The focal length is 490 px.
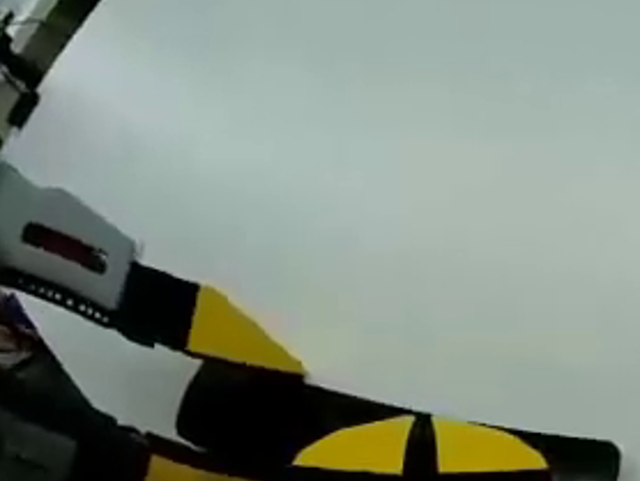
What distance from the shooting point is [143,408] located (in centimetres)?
21.7

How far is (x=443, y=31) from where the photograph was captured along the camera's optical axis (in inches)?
8.25

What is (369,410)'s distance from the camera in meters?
0.143

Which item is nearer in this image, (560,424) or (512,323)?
(560,424)

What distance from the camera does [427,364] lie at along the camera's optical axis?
151 mm

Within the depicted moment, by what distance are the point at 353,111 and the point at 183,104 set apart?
0.501 ft

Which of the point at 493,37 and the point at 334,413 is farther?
the point at 493,37

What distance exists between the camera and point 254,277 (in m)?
0.210

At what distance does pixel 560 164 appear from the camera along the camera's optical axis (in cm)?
15.1

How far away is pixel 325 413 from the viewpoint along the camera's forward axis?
14.9 cm

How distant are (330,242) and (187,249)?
0.290 ft

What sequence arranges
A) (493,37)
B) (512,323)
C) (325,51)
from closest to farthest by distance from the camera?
(512,323), (493,37), (325,51)

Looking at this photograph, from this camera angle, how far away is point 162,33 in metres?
0.415

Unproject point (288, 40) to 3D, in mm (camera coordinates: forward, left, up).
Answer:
(279, 22, 121)

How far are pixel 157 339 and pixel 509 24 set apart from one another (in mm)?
190

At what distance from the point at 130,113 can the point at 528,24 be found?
309 mm

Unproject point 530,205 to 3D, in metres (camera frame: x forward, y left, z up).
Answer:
(0.152, -0.071, 0.011)

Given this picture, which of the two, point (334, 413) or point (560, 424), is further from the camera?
point (334, 413)

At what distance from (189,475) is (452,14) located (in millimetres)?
225

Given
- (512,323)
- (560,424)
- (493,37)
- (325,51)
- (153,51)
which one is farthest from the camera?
(153,51)

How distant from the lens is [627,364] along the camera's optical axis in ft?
0.379

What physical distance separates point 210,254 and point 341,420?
116mm

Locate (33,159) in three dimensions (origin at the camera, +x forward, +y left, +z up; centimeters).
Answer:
(49.0, 33.8, 8.1)
